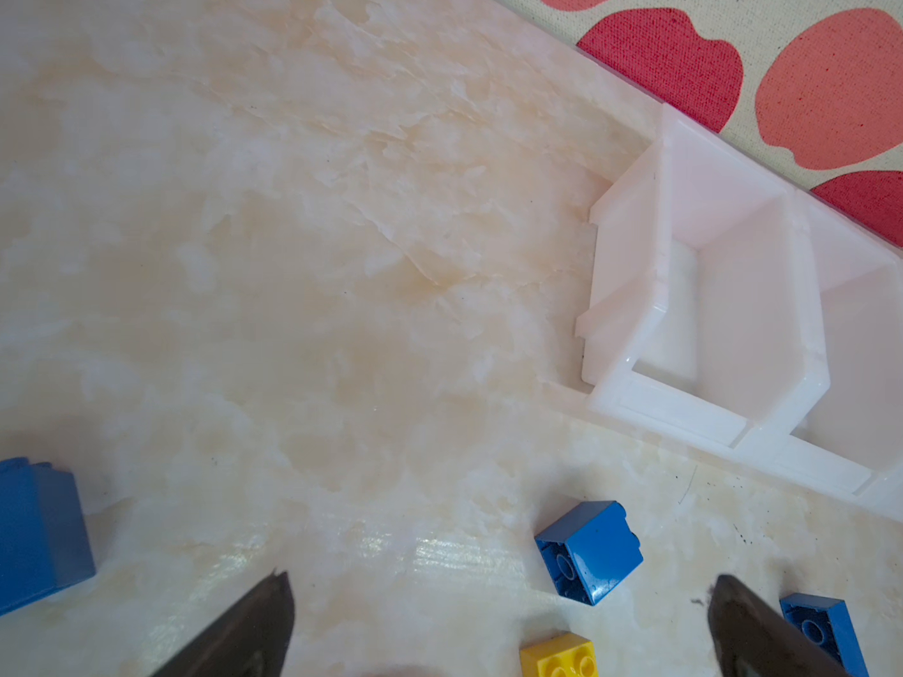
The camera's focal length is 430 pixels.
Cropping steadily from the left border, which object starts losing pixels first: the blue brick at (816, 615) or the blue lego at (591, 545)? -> the blue lego
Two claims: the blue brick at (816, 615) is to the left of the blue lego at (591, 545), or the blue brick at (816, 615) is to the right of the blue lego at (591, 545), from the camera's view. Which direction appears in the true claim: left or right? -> right
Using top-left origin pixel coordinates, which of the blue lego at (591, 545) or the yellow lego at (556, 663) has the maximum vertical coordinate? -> the yellow lego
